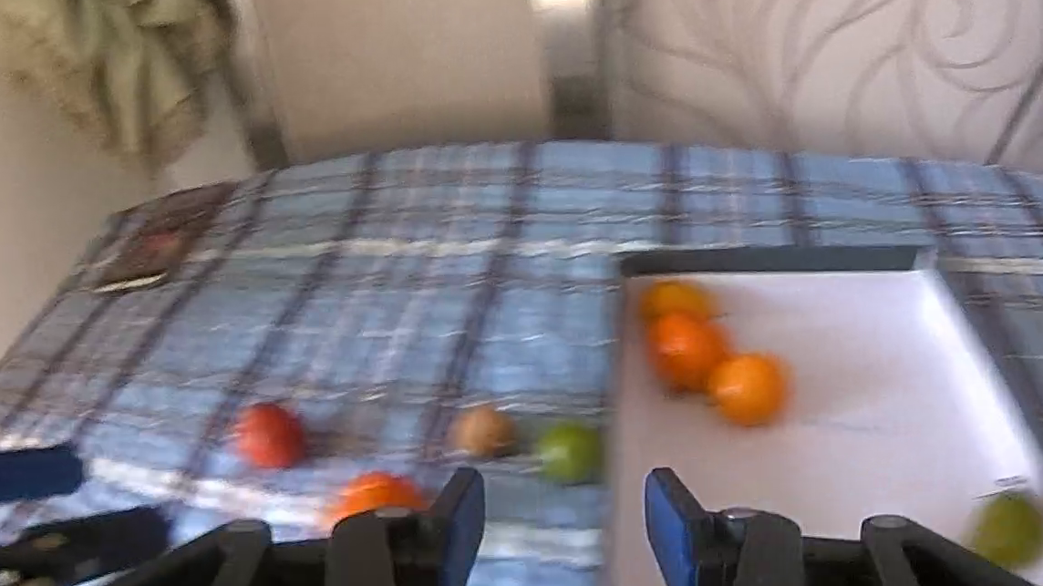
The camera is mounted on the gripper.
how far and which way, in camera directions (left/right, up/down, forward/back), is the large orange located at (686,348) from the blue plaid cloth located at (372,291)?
Right 17.4 centimetres, then down 3.0 centimetres, then back 12.0 centimetres

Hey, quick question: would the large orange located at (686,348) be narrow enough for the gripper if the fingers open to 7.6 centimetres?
Yes

